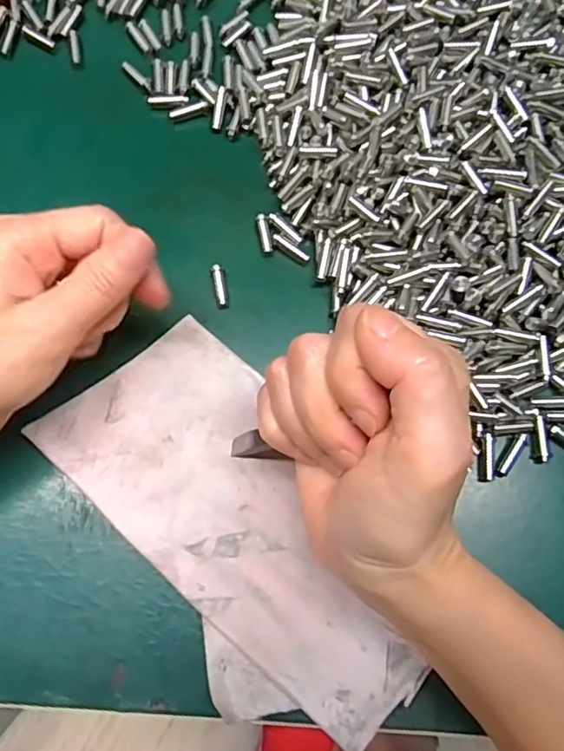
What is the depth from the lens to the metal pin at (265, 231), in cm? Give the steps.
Edge pixels: (260, 213), (269, 254)
Real size across the view ≈ 2.1 cm
Apparent size = √((269 - 260)² + (254 - 213)²) = 42 px
Focal length ≈ 580 px
Distance from the camera = focal length · real size / apparent size = 580 · 2.1 / 42 = 29.0 cm
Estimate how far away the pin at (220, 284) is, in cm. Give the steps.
Edge pixels: (215, 263), (223, 309)
Real size across the view ≈ 2.2 cm
Apparent size = √((223 - 215)² + (309 - 263)²) = 47 px
Distance from the camera = focal length · real size / apparent size = 580 · 2.2 / 47 = 27.1 cm
